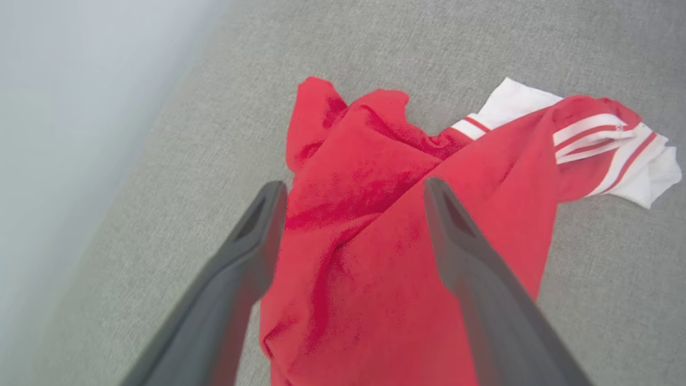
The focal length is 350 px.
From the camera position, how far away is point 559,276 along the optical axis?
0.22 metres

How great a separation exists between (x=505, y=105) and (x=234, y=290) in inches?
9.35

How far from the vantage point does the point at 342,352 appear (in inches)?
7.98

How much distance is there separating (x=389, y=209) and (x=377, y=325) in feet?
0.22

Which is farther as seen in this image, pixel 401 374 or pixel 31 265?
pixel 31 265

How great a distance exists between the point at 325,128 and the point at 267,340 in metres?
0.14

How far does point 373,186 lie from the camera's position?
22.6 cm

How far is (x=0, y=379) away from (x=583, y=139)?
0.72 m

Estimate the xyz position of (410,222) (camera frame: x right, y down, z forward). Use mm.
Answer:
(40, 17, 208)

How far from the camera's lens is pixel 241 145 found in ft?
1.02

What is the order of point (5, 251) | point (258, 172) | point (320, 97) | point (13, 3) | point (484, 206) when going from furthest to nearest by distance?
point (5, 251), point (13, 3), point (258, 172), point (320, 97), point (484, 206)

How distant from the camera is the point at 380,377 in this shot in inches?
7.66

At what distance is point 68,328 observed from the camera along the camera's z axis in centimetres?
33.8

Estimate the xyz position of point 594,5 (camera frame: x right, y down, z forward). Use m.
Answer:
(0.202, -0.151, 0.251)

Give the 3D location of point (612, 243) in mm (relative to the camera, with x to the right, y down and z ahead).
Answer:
(180, 34, 219)

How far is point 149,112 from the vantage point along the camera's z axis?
1.677ft

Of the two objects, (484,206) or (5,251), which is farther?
(5,251)

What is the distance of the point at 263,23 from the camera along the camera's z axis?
0.35 metres

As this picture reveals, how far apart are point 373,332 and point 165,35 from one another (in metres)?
0.48

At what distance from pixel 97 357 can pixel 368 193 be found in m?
0.28

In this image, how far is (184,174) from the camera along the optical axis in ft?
1.08

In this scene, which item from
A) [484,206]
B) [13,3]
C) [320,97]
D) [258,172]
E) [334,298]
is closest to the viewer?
[484,206]

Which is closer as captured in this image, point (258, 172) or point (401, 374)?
point (401, 374)
